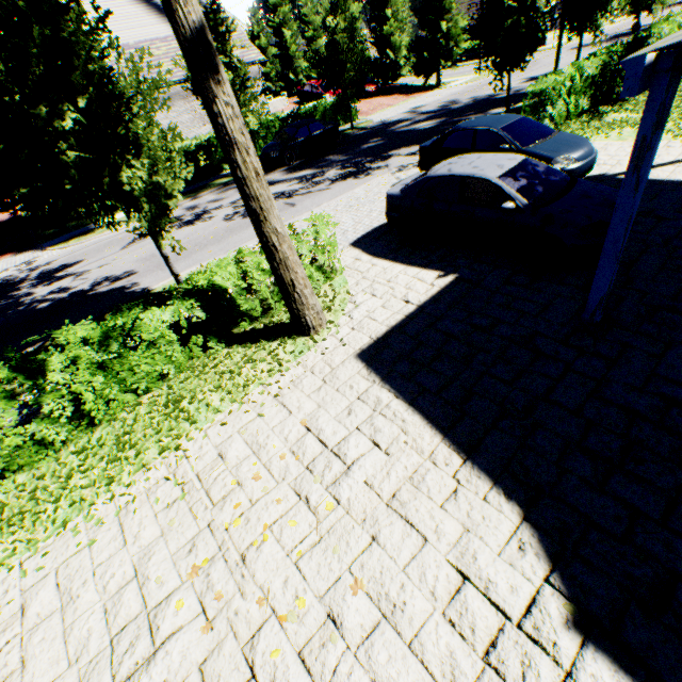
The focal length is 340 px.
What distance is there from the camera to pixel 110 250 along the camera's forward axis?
1371cm

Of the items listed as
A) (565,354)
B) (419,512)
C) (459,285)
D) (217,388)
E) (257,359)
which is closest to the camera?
(419,512)

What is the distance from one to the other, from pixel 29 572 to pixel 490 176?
923 centimetres

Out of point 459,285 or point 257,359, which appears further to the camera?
point 459,285

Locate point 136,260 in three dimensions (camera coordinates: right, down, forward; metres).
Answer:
(-7.25, -2.86, 12.12)

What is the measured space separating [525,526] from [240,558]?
9.83 ft

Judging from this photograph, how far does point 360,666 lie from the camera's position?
2.86 m

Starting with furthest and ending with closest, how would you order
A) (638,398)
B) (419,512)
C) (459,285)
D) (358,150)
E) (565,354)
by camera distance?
1. (358,150)
2. (459,285)
3. (565,354)
4. (638,398)
5. (419,512)

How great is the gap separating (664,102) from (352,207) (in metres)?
8.68

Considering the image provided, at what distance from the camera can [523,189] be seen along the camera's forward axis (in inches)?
249

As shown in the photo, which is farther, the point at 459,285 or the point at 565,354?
the point at 459,285

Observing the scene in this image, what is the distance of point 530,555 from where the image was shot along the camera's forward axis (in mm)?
3189

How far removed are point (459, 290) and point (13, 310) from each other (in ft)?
44.4

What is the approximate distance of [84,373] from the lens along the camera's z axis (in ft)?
17.8

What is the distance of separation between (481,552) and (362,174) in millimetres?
14279

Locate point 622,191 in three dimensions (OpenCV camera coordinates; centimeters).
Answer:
(334, -178, 404)

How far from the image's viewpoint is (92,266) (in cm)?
1263

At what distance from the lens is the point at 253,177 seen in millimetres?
4961

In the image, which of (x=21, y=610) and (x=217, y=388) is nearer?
(x=21, y=610)

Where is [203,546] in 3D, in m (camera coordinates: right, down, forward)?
(-1.58, 2.35, 3.91)

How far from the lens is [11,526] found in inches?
184

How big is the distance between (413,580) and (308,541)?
1148mm

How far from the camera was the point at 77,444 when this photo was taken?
5.53m
